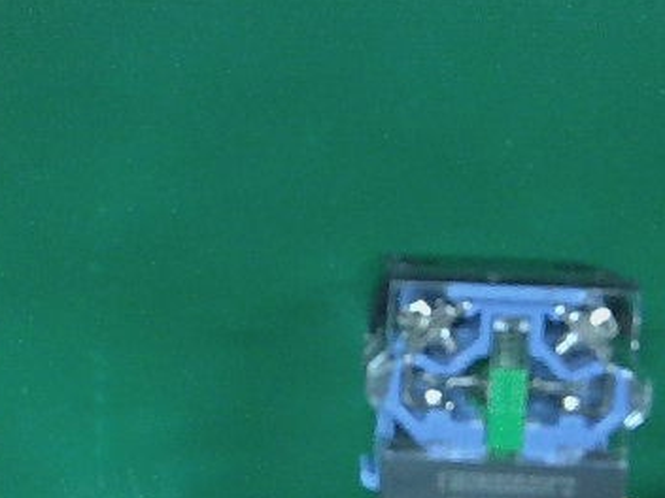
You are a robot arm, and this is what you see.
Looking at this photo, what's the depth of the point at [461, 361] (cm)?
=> 12.4 cm
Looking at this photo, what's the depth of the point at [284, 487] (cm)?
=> 13.9 cm
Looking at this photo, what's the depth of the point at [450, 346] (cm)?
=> 12.5 cm
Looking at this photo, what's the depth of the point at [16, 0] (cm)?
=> 12.9 cm
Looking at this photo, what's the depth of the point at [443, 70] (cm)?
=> 13.0 cm
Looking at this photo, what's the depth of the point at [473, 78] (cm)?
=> 13.0 cm
